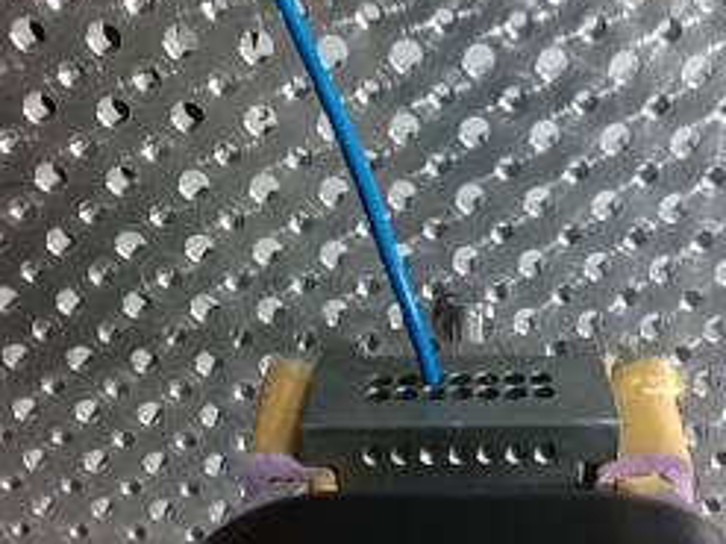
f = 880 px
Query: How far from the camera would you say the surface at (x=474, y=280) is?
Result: The camera is 26.7 centimeters from the surface at (x=474, y=280).
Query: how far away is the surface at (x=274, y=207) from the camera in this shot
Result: Maybe 26.2 centimeters.
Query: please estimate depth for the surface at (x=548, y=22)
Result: Approximately 23.1 centimeters.
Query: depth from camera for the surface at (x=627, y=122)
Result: Roughly 24.1 centimeters from the viewpoint.
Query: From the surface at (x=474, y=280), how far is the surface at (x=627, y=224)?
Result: ~4.9 centimeters
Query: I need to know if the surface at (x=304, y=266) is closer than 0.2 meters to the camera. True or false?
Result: False.
